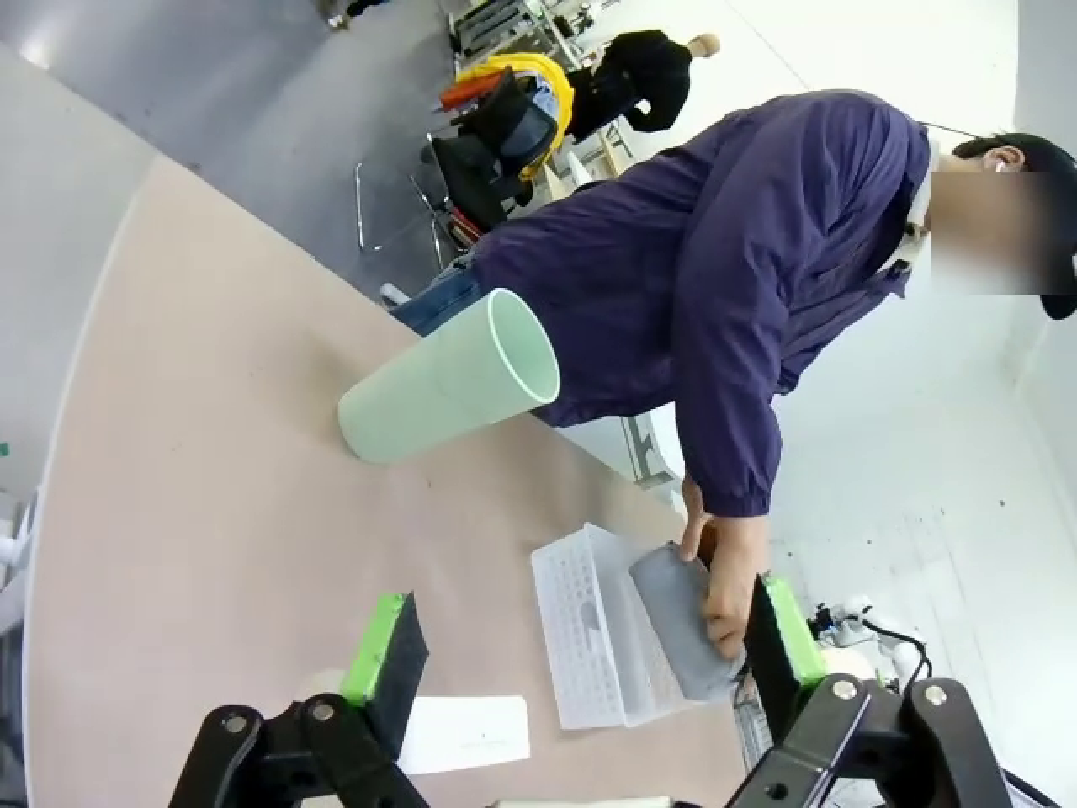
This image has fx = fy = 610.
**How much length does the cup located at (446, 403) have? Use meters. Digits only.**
0.175

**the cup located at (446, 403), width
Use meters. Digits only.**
0.076

